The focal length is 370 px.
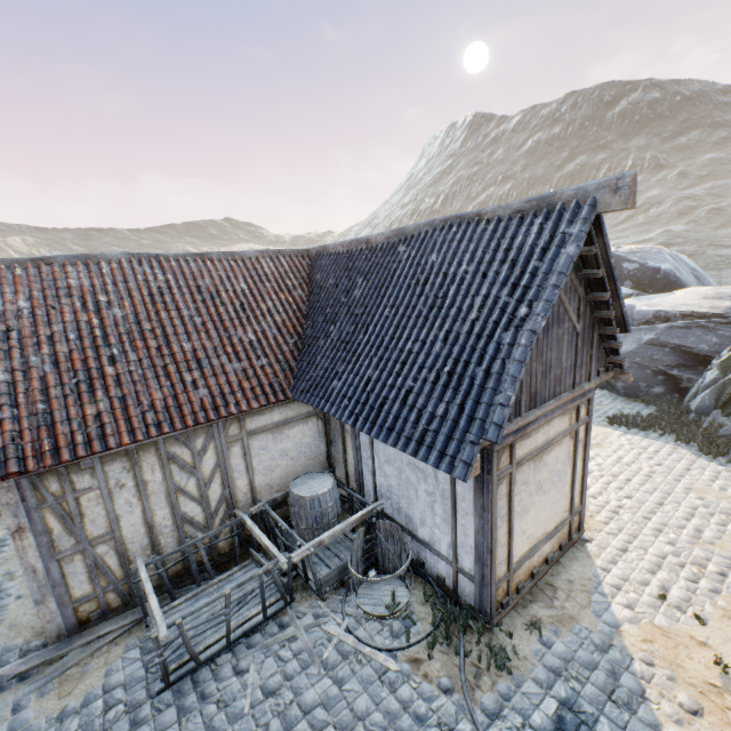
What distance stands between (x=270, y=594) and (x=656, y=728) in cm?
533

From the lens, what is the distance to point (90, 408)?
19.1 feet

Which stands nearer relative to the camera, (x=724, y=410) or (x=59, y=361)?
(x=59, y=361)

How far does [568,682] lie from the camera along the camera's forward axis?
15.3ft

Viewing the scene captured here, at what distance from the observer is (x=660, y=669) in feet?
15.5

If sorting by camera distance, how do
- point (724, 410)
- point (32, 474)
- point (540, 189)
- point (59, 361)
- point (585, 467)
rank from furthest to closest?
point (540, 189) > point (724, 410) > point (585, 467) > point (59, 361) > point (32, 474)

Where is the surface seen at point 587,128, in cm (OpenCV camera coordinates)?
(4836, -5159, 7956)

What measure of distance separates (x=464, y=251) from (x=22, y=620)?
961 cm

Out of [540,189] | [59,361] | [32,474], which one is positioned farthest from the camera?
[540,189]

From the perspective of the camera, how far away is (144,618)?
5914 mm

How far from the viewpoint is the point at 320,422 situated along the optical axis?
803cm

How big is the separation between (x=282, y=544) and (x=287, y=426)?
2313 millimetres

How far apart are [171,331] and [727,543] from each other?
11.1 metres

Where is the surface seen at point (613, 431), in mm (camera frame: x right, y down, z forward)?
(7620, 2014, 11211)

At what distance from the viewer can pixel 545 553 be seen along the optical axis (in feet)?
20.7

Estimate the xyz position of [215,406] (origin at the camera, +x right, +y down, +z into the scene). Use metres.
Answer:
(-2.72, 0.73, 6.62)

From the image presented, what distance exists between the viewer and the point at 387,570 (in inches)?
257

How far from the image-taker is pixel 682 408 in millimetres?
11797

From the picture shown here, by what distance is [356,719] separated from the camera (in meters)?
4.46

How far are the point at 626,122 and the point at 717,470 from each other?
96.0 m

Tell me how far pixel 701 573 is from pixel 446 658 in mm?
4618

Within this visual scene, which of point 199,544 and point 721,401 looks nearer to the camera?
point 199,544

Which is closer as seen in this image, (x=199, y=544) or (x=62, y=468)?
(x=62, y=468)
